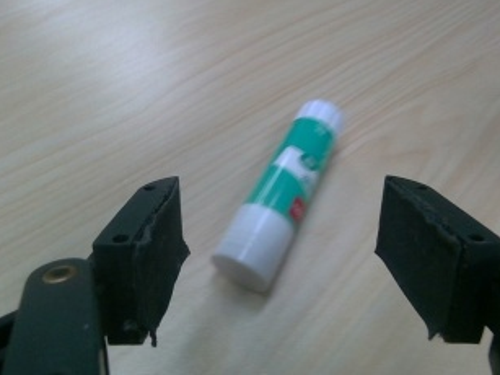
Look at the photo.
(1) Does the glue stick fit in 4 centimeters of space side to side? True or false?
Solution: true
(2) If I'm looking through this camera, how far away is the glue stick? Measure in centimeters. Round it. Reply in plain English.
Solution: The estimated depth of the glue stick from the camera is 13 centimeters.
